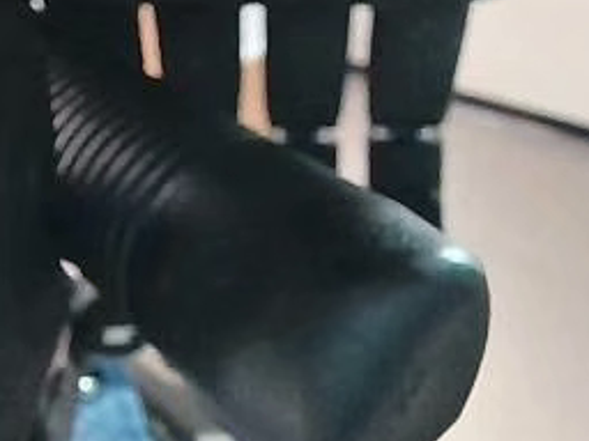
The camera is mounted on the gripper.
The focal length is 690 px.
Q1. What's the straight distance from the point at x=327, y=221 over to the point at x=70, y=361 (millimetres)? Roughly is fine.
A1. ~36 mm

Q2. If I'm looking through this camera, how far away is the point at x=419, y=334 (millimetres)? Roughly is fine.
A2. ~72 mm

Q3. closer to camera: the point at x=70, y=157 or the point at x=417, y=175?
A3. the point at x=70, y=157

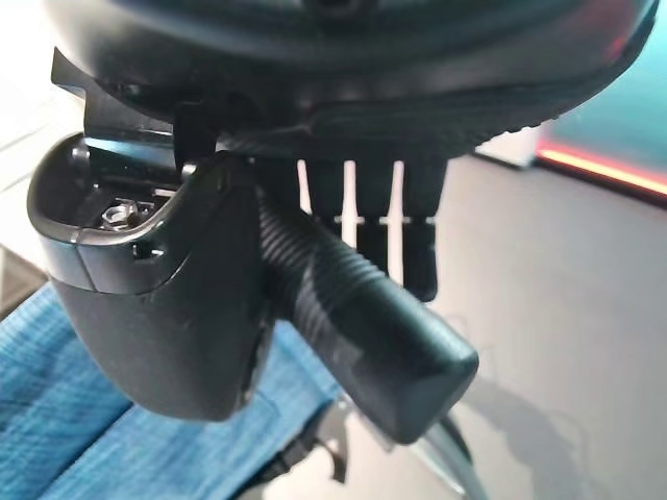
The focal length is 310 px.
Q4. What's the straight distance from the point at x=139, y=35 over to the point at x=257, y=159 (millimetres)? Roughly is fine.
A4. ~50 mm

Q5. If I'm looking through this camera, how far away is the point at x=51, y=38 (millimetres)? Roughly is fine.
A5. ~44 mm

Q6. closer to camera: the point at x=349, y=375 or the point at x=257, y=159?
A6. the point at x=349, y=375

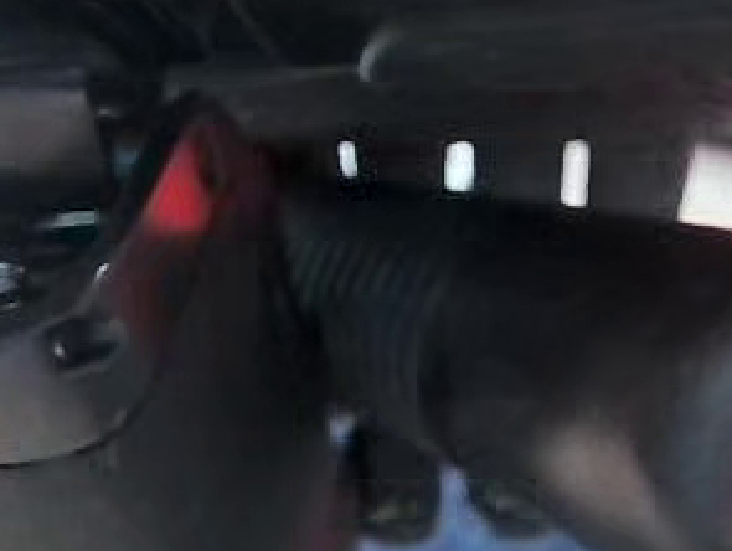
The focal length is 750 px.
Q7. What's the straight distance from the point at x=249, y=274 over to the point at x=604, y=331 (millimetres)? Roughly is fine.
A7. ~31 mm

Q8. If I'm looking through this camera, how far away is the point at x=599, y=410 (millimetres)? Roughly is fine.
A8. ~58 mm

